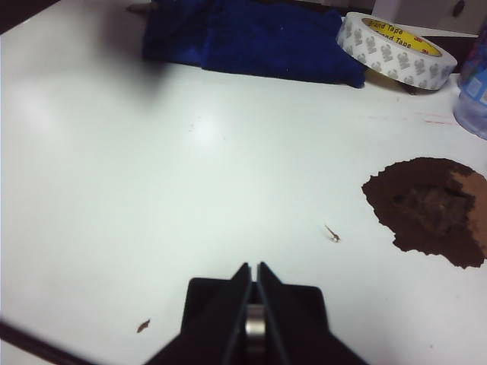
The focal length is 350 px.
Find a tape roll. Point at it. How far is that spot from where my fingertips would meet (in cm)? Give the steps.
Where the fingertips would meet: pixel (215, 316), depth ≈ 9.6 cm
Tape roll: pixel (396, 49), depth ≈ 29.9 cm
Ahead = object depth - fingertip depth = 29.9 - 9.6 = 20.3 cm
Right of the fingertips ≈ 13.6 cm
Down from the fingertips ≈ -15.1 cm
Total distance = √(ahead² + right² + down²) = √(20.3² + 13.6² + (-15.1)²) = 28.7 cm
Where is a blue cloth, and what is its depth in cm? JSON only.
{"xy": [259, 38], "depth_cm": 33.5}
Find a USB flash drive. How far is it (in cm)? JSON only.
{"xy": [255, 328], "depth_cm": 7.2}
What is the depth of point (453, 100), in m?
0.329
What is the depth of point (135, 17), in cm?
38.7
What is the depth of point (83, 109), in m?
0.241
